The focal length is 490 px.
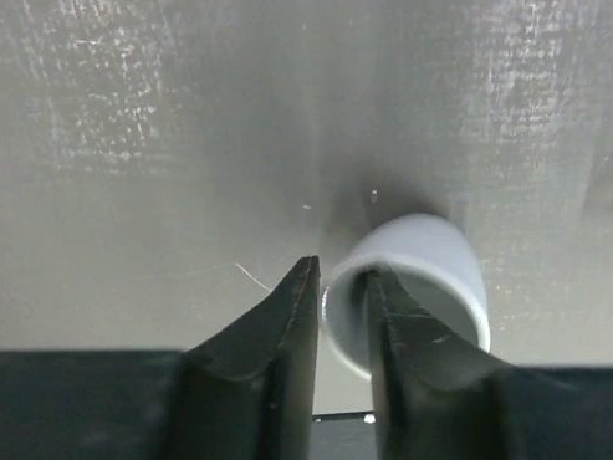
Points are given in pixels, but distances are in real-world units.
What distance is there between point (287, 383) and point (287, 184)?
8.9 centimetres

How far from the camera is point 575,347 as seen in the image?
183mm

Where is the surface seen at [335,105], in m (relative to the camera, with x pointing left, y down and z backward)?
(-0.008, -0.035, -0.135)

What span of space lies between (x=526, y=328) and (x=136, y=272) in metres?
0.142

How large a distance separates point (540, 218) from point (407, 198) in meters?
0.045

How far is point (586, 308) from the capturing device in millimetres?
173

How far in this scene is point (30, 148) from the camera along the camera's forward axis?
0.478 ft

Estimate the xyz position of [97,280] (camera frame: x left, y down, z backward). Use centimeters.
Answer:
(7.1, 1.7, -17.1)

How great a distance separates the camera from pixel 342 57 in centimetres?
12.8

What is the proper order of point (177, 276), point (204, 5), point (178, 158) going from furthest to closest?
point (177, 276), point (178, 158), point (204, 5)

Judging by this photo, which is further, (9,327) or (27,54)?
(9,327)

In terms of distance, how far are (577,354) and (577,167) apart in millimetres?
83

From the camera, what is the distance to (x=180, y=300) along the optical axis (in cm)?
17.5

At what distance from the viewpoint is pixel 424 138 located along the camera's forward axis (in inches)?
5.50

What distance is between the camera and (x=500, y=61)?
12.7cm

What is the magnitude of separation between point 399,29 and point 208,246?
90 millimetres

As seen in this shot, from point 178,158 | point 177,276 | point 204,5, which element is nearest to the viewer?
point 204,5

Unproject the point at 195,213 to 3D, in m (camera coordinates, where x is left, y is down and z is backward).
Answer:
(0.035, -0.005, -0.156)

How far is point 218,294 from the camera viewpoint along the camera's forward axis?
6.81 inches

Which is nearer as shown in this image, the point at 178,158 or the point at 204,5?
the point at 204,5

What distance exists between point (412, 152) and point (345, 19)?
0.043 metres

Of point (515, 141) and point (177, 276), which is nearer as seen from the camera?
point (515, 141)

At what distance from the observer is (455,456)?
0.040m
